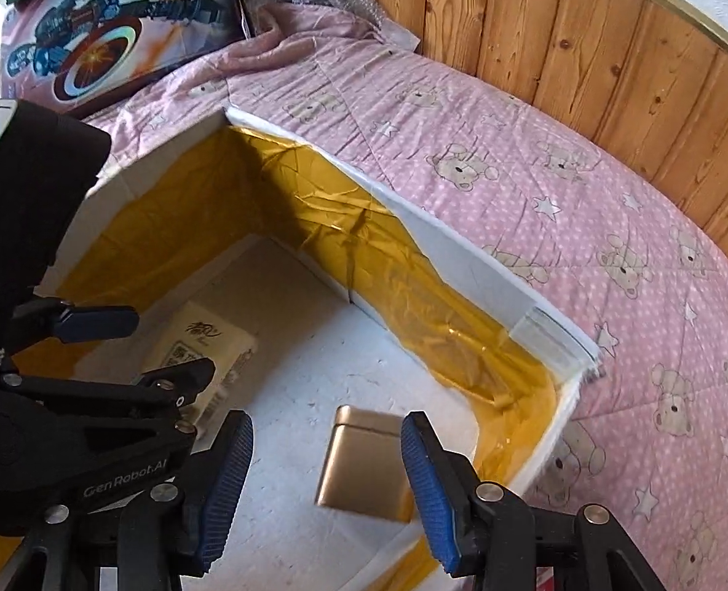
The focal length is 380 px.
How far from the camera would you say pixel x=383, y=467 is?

16.4 centimeters

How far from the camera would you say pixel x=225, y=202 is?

23.2 centimeters

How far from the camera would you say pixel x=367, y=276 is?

21.4 centimeters

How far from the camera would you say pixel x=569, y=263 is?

28.5 centimeters

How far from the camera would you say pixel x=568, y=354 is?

12.4 centimeters

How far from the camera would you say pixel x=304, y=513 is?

18.9 centimeters

